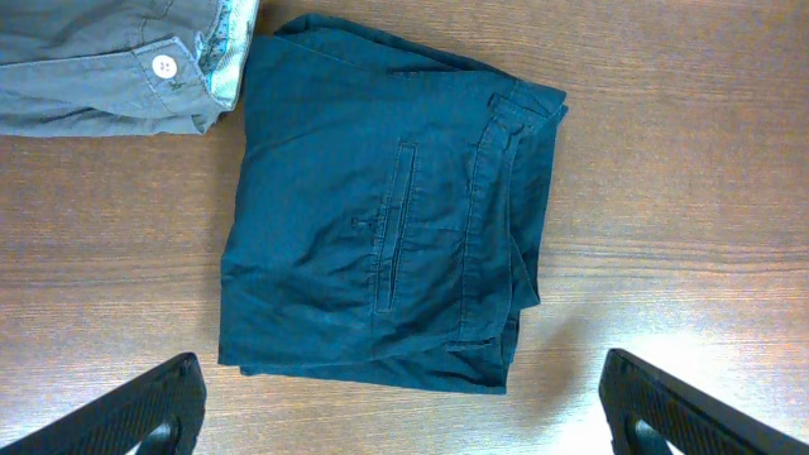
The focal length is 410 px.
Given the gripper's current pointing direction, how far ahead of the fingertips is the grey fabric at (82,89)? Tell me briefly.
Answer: 21.7cm along the approach axis.
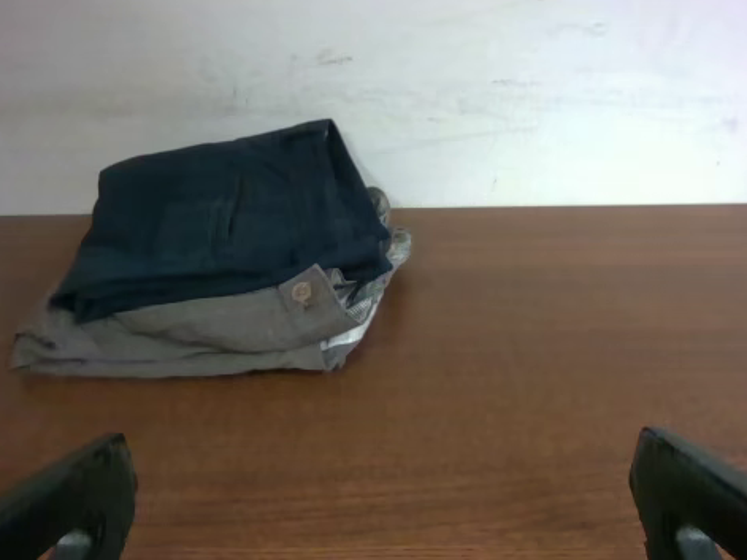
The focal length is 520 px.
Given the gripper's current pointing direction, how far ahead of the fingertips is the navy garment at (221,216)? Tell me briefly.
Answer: 34.8cm along the approach axis.
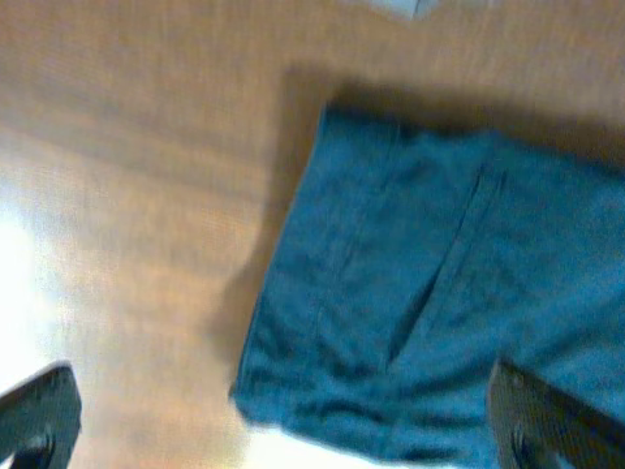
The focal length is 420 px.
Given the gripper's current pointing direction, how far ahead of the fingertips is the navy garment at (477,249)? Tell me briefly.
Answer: 14.4cm along the approach axis.
